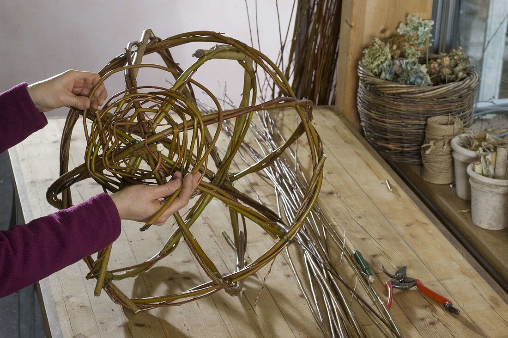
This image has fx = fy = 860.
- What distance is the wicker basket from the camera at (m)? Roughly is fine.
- 2.5 m
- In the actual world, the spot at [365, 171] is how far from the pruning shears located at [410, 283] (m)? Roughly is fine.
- 0.5 m
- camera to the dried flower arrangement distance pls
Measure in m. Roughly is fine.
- 2.6 m
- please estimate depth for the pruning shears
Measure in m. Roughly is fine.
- 2.0 m
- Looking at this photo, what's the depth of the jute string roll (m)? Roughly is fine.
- 2.5 m
